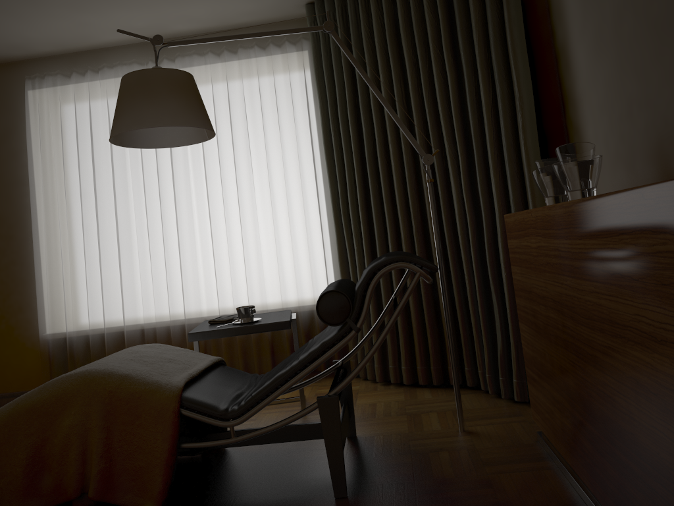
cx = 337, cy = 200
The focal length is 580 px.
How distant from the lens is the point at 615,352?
1.32 m

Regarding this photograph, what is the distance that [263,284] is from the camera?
3.90 meters

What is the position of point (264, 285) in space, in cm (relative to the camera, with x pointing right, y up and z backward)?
(-48, -57, -391)

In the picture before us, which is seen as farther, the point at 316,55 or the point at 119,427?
the point at 316,55

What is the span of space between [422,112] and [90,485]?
2356 millimetres

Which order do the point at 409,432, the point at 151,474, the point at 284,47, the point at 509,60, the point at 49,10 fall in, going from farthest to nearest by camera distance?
the point at 284,47 > the point at 49,10 > the point at 509,60 > the point at 409,432 > the point at 151,474

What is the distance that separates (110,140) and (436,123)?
1676mm

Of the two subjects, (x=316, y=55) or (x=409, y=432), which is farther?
(x=316, y=55)

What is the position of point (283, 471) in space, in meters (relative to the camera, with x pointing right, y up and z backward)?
(-0.21, -1.06, -2.28)

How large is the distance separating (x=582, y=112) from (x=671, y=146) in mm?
769

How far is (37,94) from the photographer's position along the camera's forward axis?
415cm

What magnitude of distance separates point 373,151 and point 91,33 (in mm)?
2106

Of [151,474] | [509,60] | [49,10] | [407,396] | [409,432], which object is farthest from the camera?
[49,10]

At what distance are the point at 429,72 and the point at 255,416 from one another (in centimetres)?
209

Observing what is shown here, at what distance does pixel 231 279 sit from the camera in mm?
3921

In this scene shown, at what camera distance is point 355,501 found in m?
1.94

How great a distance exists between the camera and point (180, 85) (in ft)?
8.07

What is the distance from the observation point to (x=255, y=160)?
4.00 metres

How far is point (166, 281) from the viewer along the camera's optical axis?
399cm

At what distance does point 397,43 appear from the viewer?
3375 millimetres

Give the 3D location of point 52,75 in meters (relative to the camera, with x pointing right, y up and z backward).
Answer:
(-2.02, 0.89, -4.12)

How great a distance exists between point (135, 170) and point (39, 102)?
0.88 metres

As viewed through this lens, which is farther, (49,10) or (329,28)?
(49,10)
